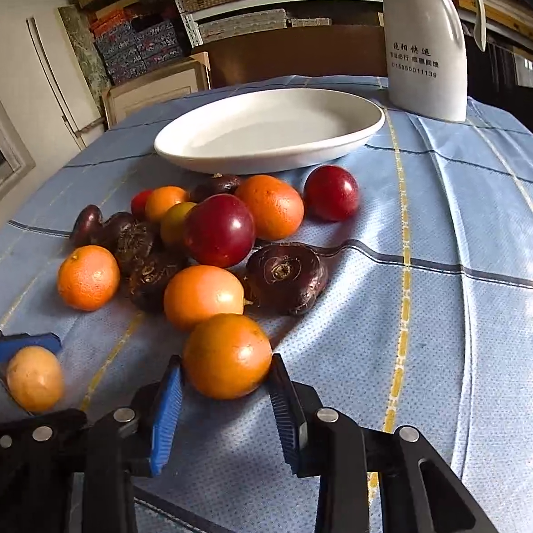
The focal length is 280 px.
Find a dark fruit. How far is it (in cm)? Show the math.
Position in the image: (221, 225)
Edges: (189, 251), (250, 213)
Apparent span = √((250 − 189)² + (251 − 213)²) = 72 px
Actual span ≈ 3.8 cm
Distance = focal length × actual span / apparent span = 280 × 3.8 / 72 = 14.8 cm
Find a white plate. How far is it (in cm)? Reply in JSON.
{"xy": [294, 127], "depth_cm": 28.2}
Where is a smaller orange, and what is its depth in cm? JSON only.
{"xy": [165, 197], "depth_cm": 19.3}
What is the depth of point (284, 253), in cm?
14.4
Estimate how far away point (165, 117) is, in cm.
48.6
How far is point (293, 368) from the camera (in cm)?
12.3
